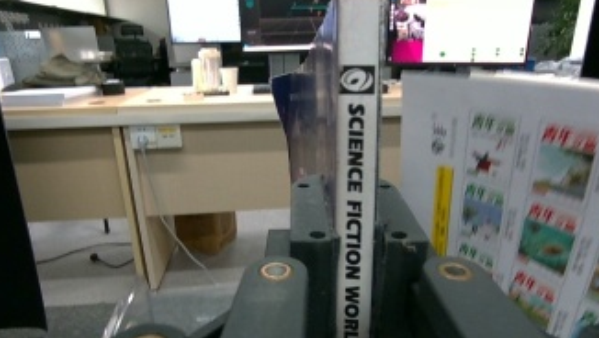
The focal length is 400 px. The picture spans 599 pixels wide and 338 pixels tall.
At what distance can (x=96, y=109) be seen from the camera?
1.325 m

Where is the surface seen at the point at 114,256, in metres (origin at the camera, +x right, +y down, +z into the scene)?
(-0.852, 0.404, 1.838)

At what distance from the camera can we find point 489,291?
0.215 ft

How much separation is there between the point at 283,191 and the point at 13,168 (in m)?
0.827

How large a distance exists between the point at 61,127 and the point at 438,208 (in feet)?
4.611

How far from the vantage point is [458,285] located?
6.7 centimetres

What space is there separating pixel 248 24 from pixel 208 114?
52.0cm

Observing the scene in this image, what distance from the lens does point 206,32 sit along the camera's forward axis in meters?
4.010

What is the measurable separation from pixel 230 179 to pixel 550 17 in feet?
11.085

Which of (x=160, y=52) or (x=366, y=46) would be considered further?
(x=160, y=52)

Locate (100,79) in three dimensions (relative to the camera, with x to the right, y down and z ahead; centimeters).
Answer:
(-79.9, -35.7, 161.9)

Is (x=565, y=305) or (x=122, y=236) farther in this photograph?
(x=122, y=236)

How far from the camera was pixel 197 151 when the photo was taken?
4.634ft

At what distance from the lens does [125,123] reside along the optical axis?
134.5 cm

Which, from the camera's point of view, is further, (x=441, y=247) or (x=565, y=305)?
(x=441, y=247)

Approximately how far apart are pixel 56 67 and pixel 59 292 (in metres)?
0.891

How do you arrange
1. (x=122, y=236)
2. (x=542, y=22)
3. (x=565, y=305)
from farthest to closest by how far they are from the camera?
(x=542, y=22) > (x=122, y=236) > (x=565, y=305)

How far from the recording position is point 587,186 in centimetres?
15.7

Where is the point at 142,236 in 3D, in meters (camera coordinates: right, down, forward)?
(-0.592, 0.254, 1.505)

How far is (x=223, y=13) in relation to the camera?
391.6cm

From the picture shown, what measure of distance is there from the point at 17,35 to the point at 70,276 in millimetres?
3580

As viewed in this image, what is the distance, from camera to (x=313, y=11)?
1.674 metres

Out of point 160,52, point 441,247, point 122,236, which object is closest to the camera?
point 441,247
